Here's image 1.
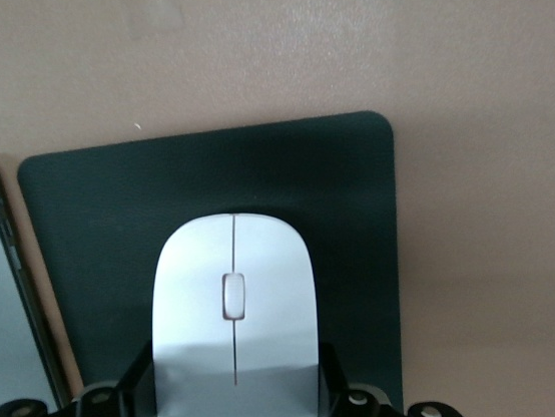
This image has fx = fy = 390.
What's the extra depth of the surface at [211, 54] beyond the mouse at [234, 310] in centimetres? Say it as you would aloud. Two centimetres.
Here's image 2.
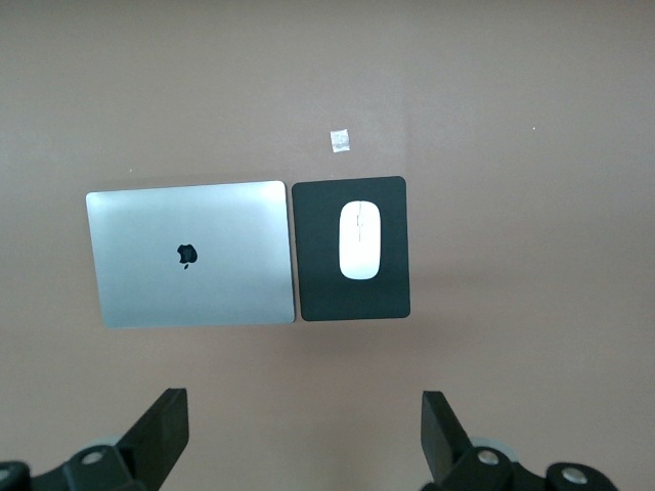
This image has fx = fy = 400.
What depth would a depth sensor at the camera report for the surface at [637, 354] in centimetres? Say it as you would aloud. Fifty-seven centimetres.
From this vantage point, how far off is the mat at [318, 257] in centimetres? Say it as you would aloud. Fifty-eight centimetres.
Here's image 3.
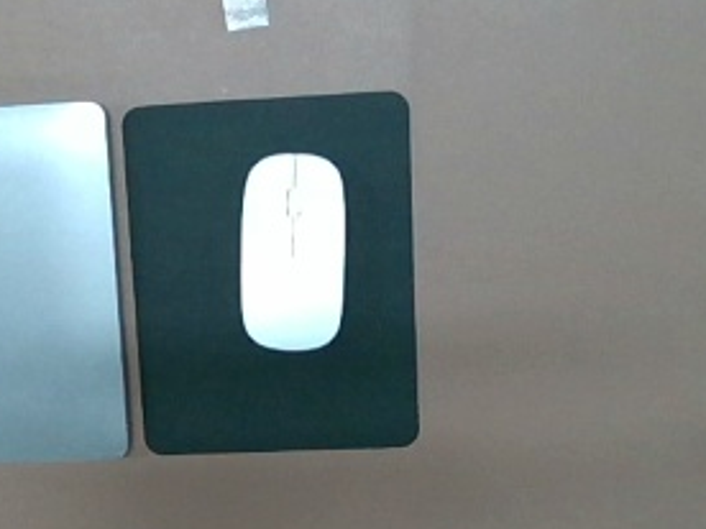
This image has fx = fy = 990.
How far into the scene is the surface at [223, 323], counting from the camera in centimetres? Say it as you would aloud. Fifty-seven centimetres.
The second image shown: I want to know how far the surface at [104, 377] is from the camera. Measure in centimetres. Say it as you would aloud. Sixty-four centimetres.
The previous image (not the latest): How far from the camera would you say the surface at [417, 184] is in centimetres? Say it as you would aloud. Fifty-six centimetres.
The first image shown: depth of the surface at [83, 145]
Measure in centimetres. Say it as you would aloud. Sixteen centimetres.
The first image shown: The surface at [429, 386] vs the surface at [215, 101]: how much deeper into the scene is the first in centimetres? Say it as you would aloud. Four centimetres.
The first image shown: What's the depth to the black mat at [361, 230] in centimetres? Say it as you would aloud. Seventeen centimetres.
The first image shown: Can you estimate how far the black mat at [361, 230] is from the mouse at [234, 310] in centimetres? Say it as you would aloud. Seven centimetres.
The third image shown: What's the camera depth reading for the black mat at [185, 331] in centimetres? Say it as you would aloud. Fifty-seven centimetres.
